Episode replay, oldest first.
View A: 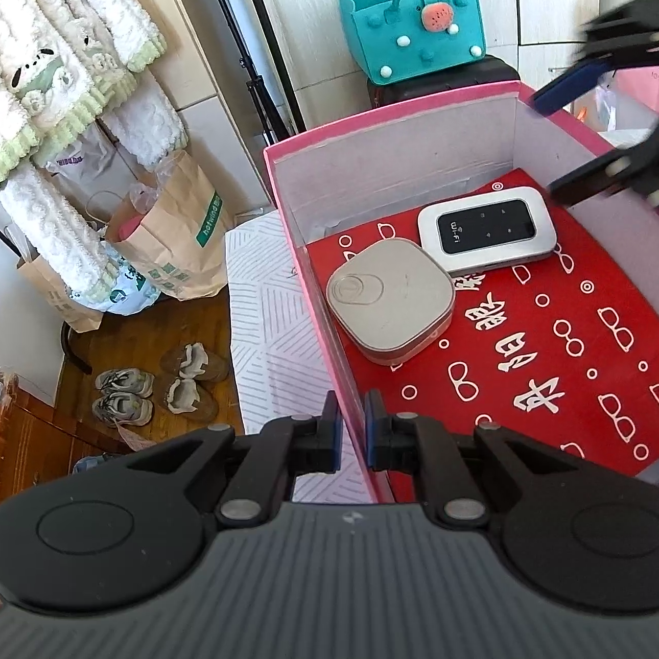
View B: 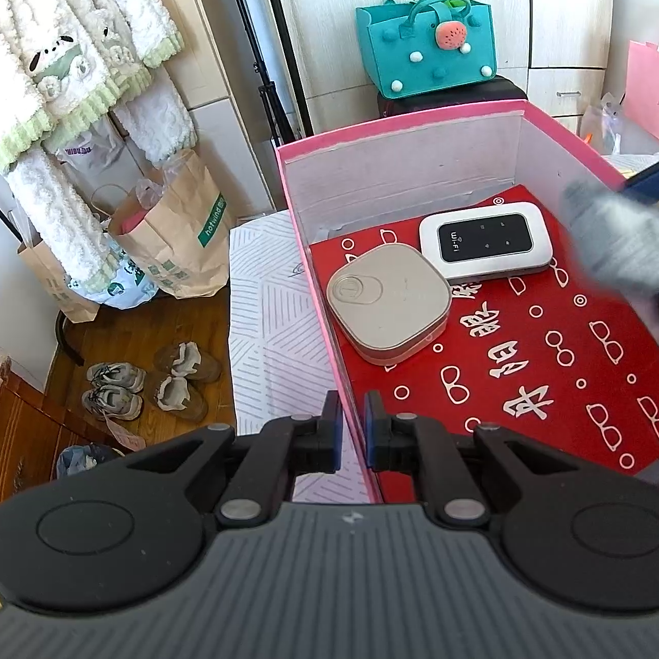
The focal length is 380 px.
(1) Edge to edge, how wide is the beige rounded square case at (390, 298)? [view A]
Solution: 7.5cm.
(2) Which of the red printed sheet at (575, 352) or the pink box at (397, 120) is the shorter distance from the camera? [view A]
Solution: The red printed sheet.
